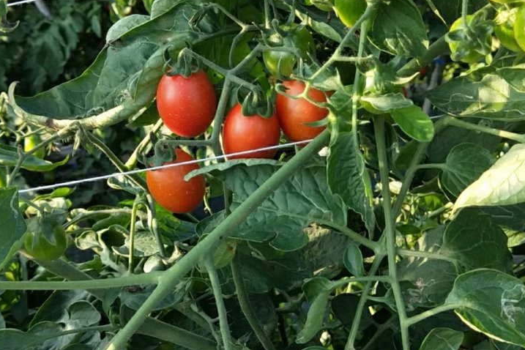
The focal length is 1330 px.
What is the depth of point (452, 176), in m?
0.720
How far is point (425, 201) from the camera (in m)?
0.862
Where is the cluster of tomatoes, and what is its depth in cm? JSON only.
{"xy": [237, 131], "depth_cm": 72.7}
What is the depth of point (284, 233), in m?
0.724
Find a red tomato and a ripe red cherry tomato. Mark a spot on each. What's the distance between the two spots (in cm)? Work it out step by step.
Red tomato: at (176, 184), depth ≈ 74.5 cm
Ripe red cherry tomato: at (186, 103), depth ≈ 71.7 cm
Difference across the image ≈ 4.4 cm
Depth difference = 74.5 - 71.7 = 2.8 cm
Distance = √(difference across the image² + depth difference²) = √(4.4² + 2.8²) = 5.2 cm
